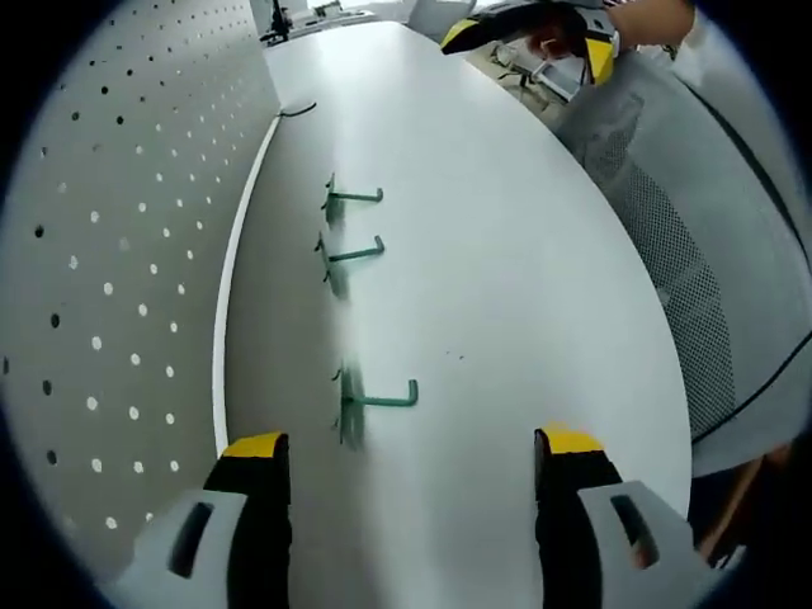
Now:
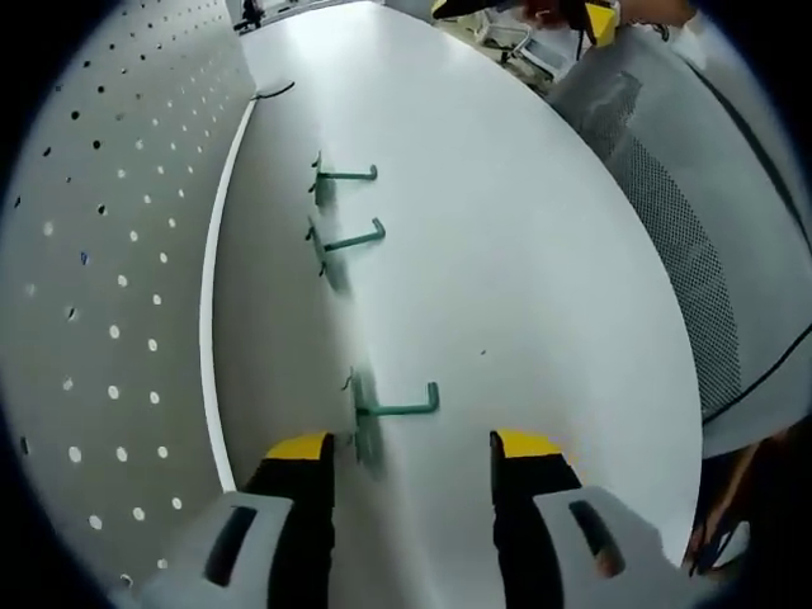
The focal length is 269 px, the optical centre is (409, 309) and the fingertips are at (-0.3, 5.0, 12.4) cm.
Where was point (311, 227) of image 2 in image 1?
[320, 240]
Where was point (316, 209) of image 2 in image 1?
[326, 225]
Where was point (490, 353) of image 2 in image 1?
[469, 358]
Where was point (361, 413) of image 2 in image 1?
[347, 402]
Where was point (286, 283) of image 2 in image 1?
[294, 287]
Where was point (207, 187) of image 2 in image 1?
[230, 200]
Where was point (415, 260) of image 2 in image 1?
[409, 273]
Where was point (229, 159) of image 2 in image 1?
[251, 174]
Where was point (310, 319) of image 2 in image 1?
[312, 318]
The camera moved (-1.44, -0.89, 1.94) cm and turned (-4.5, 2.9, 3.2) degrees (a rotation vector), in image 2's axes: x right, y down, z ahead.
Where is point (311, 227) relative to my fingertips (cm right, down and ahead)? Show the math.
Match in image 1: (320, 240)
Lens distortion: too large to triangulate
Depth by eye: about 15.0 cm
Right of the camera: about -5.9 cm
Down from the camera: about -5.0 cm
Offset = (right, down, depth) - fingertips = (-5.9, -5.0, 15.0) - (-0.3, 5.0, 12.4) = (-5.6, -10.0, 2.6) cm
Would the fingertips close on that exact spot? no
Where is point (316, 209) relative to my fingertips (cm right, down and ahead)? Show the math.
Match in image 1: (326, 225)
Lens distortion: too large to triangulate
Depth by eye: about 16.3 cm
Right of the camera: about -6.2 cm
Down from the camera: about -6.7 cm
Offset = (right, down, depth) - fingertips = (-6.2, -6.7, 16.3) - (-0.3, 5.0, 12.4) = (-5.9, -11.7, 3.9) cm
Would the fingertips close on that exact spot? no
